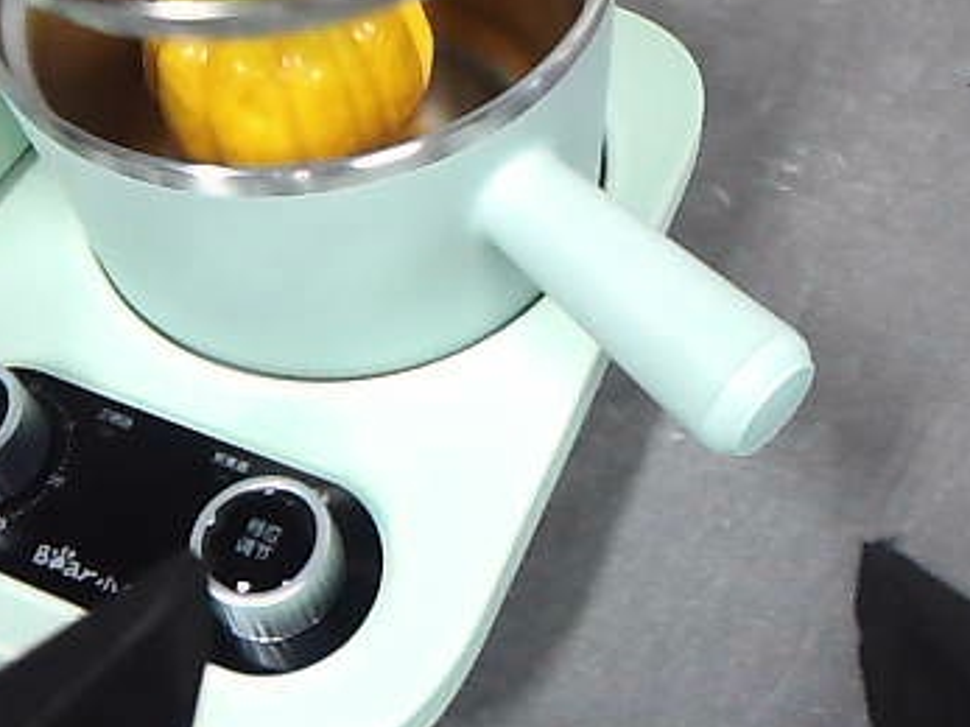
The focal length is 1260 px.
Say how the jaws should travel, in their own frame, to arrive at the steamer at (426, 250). 2.5 centimetres left, then 2.7 centimetres down, then 17.6 centimetres forward.
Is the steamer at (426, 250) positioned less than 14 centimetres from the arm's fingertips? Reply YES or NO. NO.
